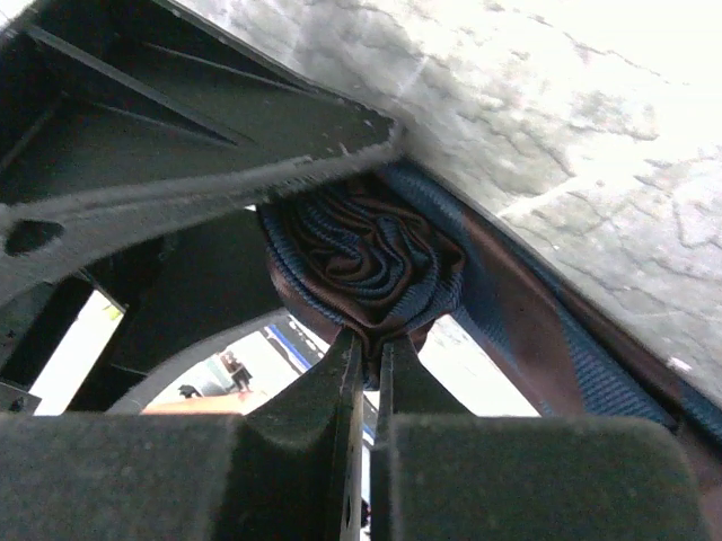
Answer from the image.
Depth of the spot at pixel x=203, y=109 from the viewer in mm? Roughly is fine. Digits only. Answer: 116
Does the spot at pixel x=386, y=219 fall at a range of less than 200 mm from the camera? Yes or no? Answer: yes
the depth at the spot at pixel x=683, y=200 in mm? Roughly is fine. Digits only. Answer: 82
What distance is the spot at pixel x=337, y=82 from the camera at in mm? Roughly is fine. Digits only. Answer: 142
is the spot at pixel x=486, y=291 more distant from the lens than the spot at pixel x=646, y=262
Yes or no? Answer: yes
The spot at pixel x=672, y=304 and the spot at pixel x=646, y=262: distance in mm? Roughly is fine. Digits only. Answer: 11
